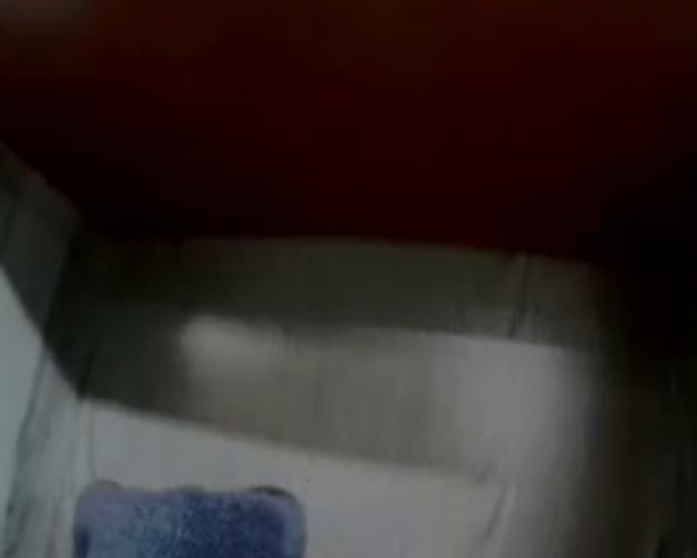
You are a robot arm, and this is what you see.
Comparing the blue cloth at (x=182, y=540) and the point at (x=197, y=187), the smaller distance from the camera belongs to the blue cloth at (x=182, y=540).
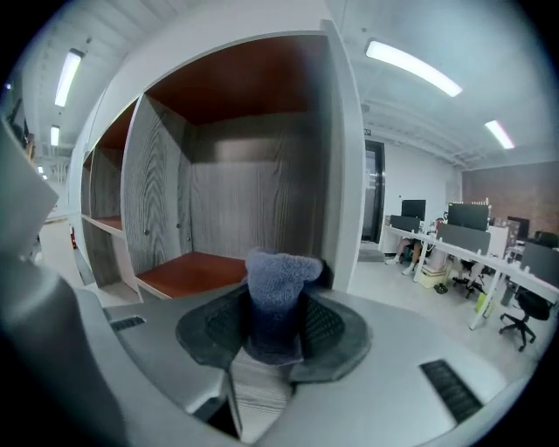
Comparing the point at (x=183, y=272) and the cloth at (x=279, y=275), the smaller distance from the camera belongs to the cloth at (x=279, y=275).
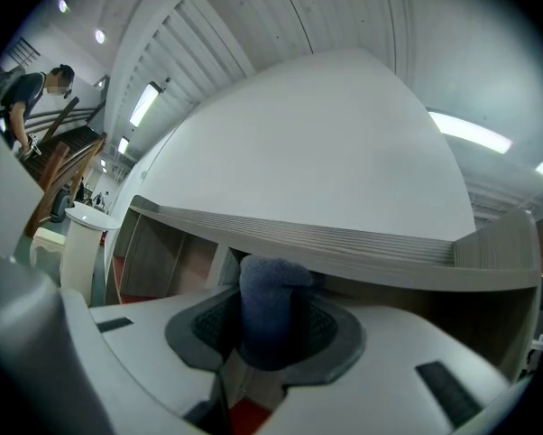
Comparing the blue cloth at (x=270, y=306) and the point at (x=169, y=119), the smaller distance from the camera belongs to the blue cloth at (x=270, y=306).
